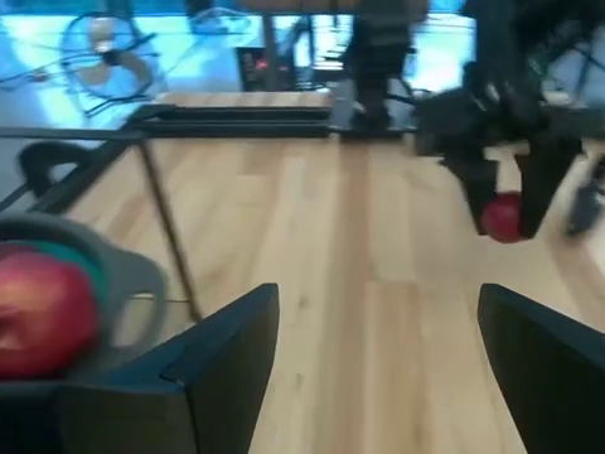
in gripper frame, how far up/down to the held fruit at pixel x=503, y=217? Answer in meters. Down: 0.06 meters
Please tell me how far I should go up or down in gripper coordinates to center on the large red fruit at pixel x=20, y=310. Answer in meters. Down: 0.02 meters
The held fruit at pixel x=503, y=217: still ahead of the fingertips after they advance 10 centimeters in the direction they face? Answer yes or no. Yes
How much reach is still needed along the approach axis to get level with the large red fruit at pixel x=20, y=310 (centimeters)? Roughly 3 centimeters
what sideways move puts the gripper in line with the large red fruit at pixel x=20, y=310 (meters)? Left: 0.13 meters
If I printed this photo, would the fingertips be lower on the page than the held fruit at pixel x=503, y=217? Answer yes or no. Yes
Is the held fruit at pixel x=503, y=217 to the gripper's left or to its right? Right
